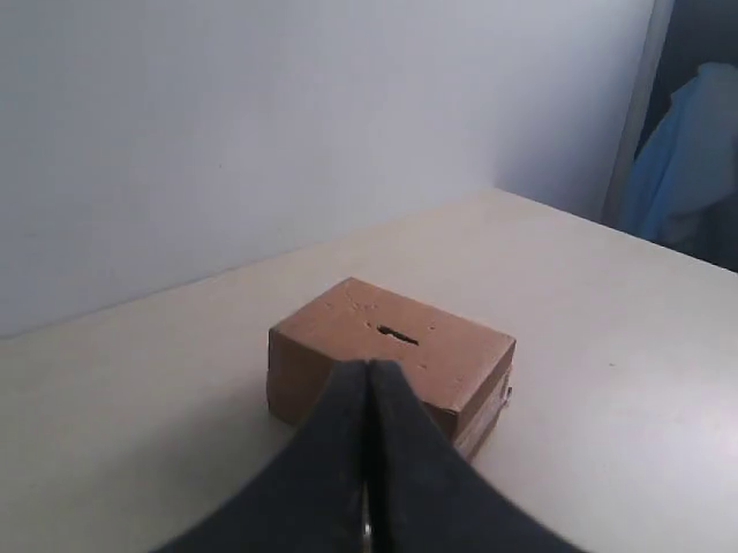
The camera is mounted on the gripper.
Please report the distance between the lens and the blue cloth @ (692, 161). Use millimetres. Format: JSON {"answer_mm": 1840}
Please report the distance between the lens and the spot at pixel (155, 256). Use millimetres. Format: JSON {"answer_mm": 748}
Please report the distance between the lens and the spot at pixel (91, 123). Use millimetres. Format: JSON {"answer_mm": 631}
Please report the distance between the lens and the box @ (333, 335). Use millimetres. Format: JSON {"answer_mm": 523}
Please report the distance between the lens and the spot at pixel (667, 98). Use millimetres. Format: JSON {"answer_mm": 1858}
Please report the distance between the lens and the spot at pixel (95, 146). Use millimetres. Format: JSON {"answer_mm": 643}
